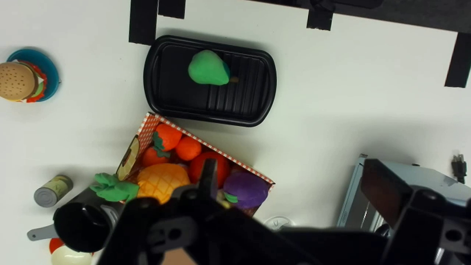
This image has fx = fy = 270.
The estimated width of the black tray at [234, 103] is 153 mm.
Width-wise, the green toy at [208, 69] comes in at 74 mm.
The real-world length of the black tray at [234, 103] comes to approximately 257 mm.
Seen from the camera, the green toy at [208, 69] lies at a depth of 494 mm.
